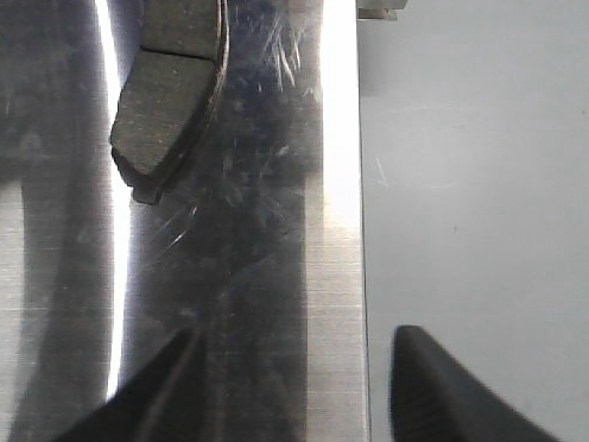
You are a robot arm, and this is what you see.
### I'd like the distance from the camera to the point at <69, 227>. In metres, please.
0.244 metres

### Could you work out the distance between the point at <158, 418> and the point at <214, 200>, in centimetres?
16.1 centimetres

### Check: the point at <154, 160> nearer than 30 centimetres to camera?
Yes

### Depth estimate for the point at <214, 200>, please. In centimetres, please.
24.3 centimetres

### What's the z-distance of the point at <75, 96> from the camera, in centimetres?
25.8 centimetres

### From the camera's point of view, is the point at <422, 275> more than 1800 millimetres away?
No

